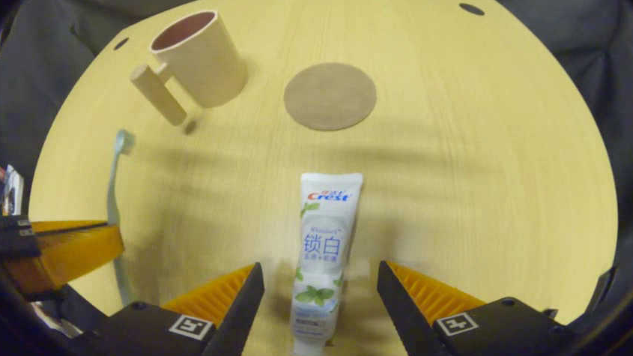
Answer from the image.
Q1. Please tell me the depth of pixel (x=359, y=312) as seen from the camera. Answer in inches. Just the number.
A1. 5.5

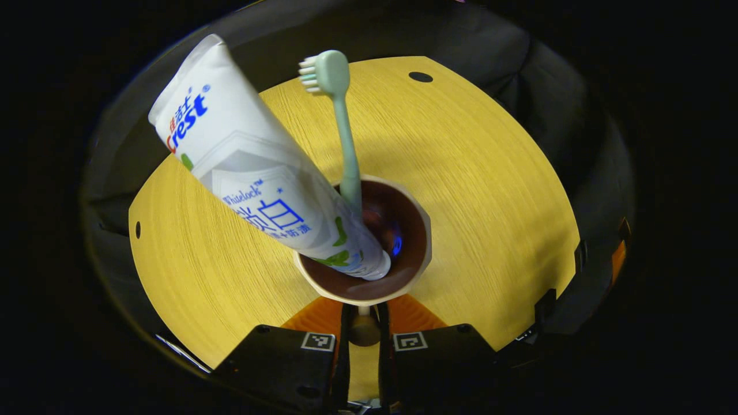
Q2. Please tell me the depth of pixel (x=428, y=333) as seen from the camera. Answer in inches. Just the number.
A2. 2.6

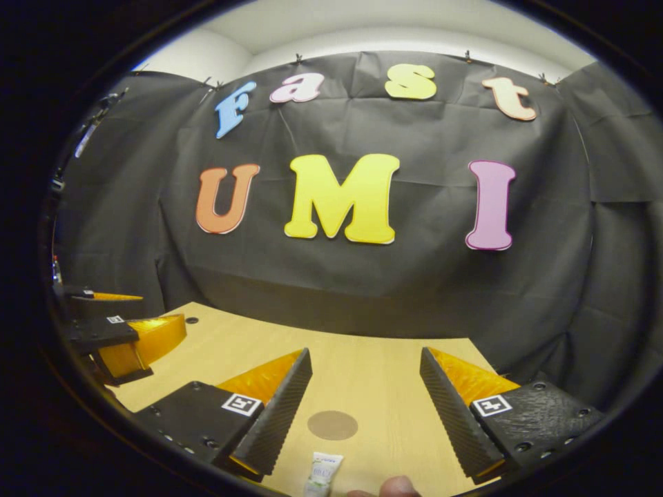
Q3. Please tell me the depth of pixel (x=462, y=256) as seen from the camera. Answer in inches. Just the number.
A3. 23.5

